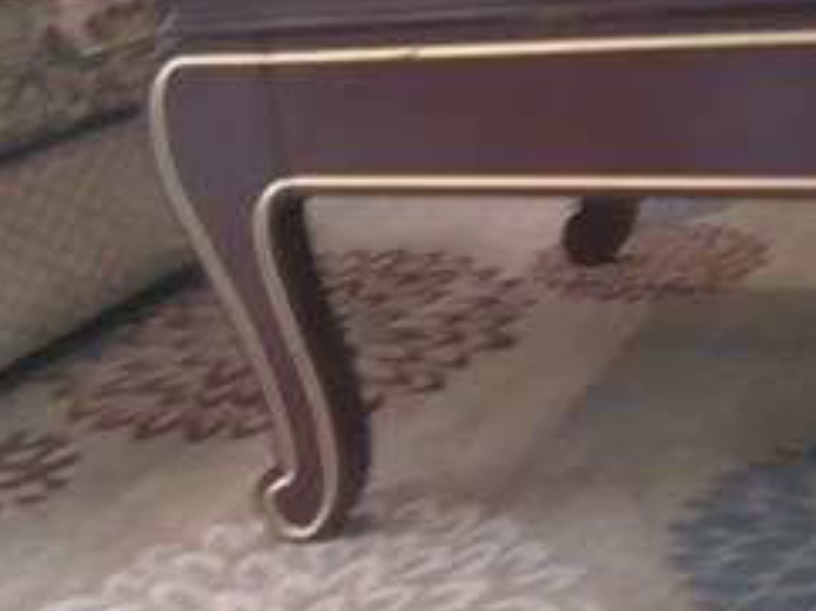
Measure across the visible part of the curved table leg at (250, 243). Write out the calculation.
True span ≈ 39.0 cm
Endpoints: (198, 70), (337, 528)
Apparent span = √((337 − 198)² + (528 − 70)²) = 479 px
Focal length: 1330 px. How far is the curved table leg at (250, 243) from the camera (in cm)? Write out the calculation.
Distance from the camera = focal length × true span / apparent span = 1330 × 39.0 / 479 = 108.3 cm
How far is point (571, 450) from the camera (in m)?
1.231
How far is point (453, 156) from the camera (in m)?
0.928
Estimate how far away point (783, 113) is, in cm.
82.3
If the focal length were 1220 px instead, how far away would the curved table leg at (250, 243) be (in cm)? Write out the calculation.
Distance from the camera = focal length × true span / apparent span = 1220 × 39.0 / 479 = 99.3 cm
